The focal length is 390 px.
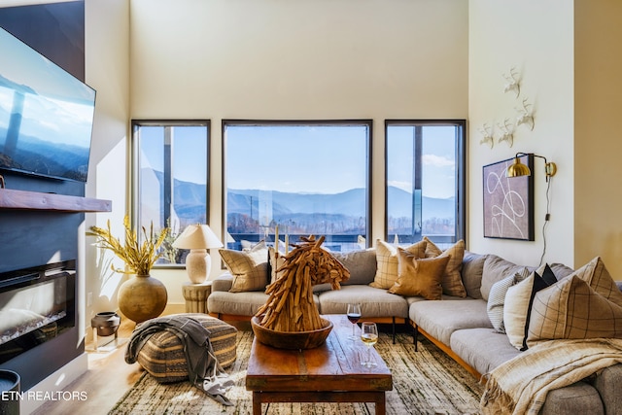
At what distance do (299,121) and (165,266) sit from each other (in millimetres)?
2457

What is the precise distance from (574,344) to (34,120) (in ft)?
10.7

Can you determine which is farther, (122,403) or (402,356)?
(402,356)

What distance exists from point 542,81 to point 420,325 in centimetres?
233

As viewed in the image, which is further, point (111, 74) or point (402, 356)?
point (111, 74)

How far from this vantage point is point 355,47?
484 centimetres

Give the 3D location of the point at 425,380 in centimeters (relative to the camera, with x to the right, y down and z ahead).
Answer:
(83, 126, 283)

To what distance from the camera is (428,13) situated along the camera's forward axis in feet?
15.8

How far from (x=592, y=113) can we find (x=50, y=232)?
13.2 feet

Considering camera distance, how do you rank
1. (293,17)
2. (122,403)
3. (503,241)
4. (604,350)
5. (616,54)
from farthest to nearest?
1. (293,17)
2. (503,241)
3. (616,54)
4. (122,403)
5. (604,350)

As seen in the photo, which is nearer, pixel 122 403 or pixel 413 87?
pixel 122 403

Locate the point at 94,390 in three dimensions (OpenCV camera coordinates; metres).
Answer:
(-1.51, 1.28, 2.71)

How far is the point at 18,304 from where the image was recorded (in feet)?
7.91

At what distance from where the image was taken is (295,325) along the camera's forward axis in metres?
2.06

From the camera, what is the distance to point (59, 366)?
2691 millimetres

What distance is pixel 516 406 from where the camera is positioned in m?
1.85

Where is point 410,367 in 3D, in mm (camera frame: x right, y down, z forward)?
(790, 1271, 3066)

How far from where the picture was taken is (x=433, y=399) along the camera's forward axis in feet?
8.30

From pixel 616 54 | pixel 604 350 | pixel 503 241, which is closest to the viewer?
pixel 604 350

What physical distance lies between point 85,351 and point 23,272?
3.59ft

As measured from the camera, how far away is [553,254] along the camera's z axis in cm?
317

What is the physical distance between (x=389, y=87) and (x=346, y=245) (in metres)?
2.05

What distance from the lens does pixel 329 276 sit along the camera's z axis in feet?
6.89
